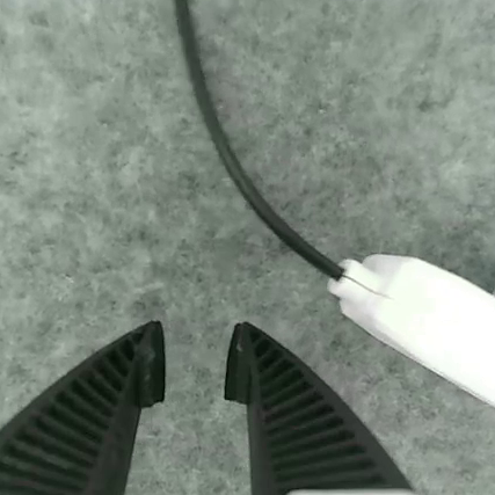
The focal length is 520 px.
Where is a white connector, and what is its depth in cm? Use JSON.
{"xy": [435, 317], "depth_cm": 12.0}
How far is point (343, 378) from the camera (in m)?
0.148
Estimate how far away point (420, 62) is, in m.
0.146
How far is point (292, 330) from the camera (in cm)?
14.7
